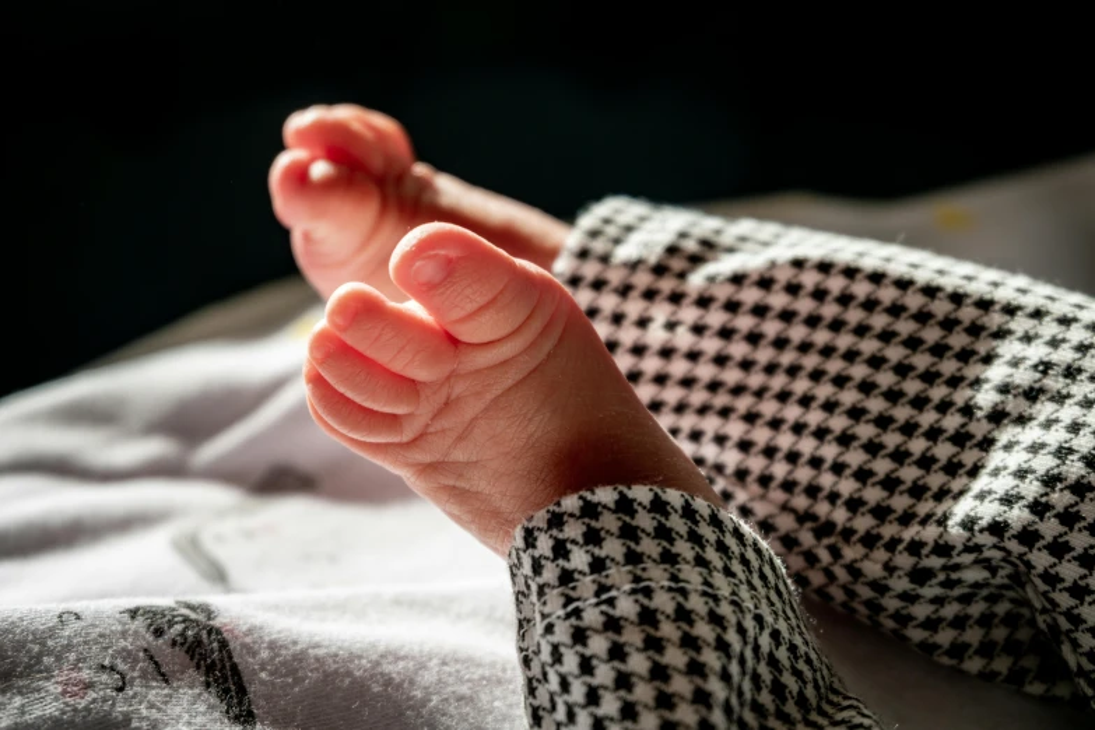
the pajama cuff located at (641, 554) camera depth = 205 mm
